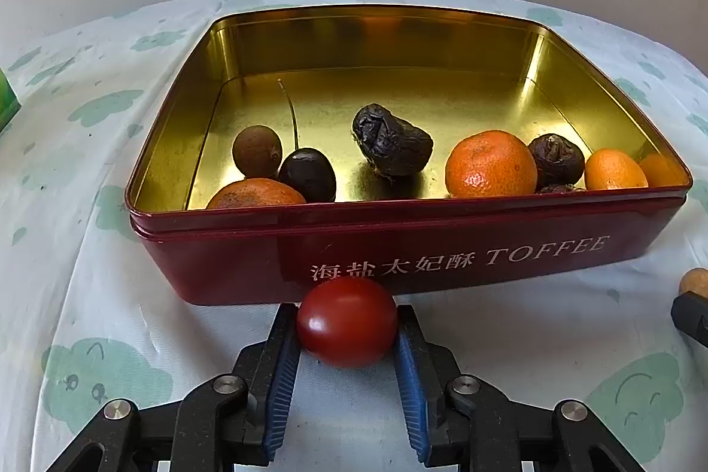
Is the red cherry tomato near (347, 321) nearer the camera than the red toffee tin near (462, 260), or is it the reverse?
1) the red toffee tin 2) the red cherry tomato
2
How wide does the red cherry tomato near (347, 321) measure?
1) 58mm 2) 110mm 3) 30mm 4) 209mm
3
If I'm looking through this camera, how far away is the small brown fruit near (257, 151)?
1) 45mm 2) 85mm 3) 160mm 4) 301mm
3
